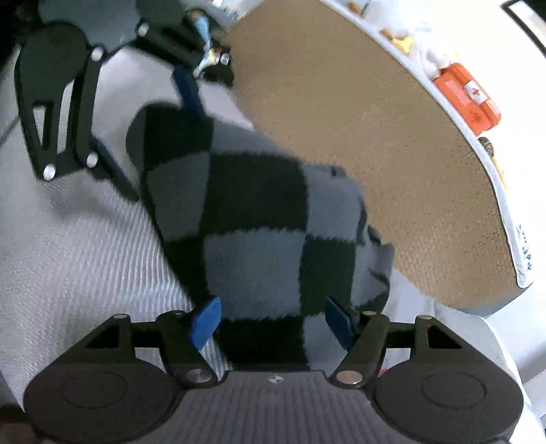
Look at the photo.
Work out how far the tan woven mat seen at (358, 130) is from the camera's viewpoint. I'd estimate 52.2 centimeters.
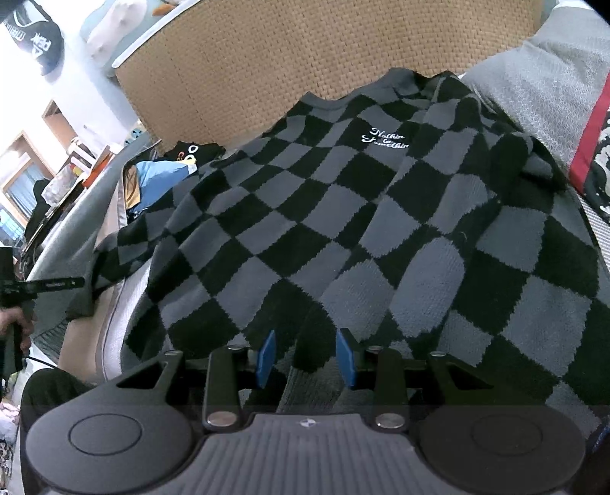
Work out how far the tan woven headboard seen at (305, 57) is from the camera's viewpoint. I'd estimate 49.3 centimeters.
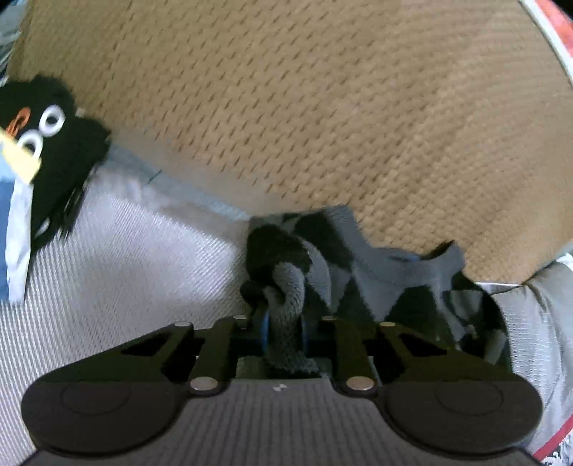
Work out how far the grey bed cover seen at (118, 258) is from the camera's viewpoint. I'd estimate 18.0 centimeters.
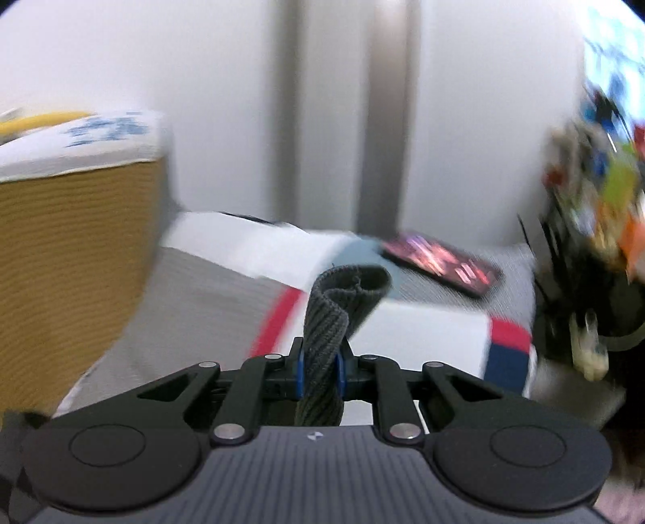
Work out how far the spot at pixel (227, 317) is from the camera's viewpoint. I'd estimate 34.0 centimeters.
